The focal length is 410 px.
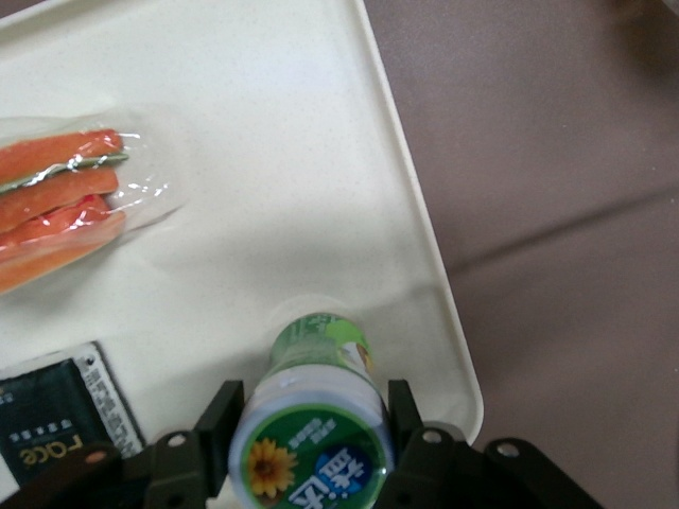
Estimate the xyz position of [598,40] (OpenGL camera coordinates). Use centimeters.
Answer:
(11.2, 9.4, -17.8)

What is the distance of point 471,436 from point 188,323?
0.515 ft

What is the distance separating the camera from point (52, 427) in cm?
19.5

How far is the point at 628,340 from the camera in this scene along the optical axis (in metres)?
0.208

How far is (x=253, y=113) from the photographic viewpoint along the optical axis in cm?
18.8

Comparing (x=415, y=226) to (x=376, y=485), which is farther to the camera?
(x=415, y=226)

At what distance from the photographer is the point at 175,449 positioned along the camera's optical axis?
0.331ft

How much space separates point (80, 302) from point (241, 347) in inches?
3.39

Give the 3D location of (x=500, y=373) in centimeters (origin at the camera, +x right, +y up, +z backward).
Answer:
(8.2, -6.2, -21.4)

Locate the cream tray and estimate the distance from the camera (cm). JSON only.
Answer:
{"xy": [319, 212], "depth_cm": 19.7}

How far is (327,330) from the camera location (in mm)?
185

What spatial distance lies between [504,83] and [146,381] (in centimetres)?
23.2

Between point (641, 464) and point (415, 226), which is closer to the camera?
point (415, 226)

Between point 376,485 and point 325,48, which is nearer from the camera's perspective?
point 376,485

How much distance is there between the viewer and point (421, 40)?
0.182m

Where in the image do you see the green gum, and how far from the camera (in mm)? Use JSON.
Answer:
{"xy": [313, 435], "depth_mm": 127}

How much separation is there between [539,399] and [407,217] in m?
0.122

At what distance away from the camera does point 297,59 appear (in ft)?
0.598

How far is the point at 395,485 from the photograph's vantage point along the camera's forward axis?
80mm
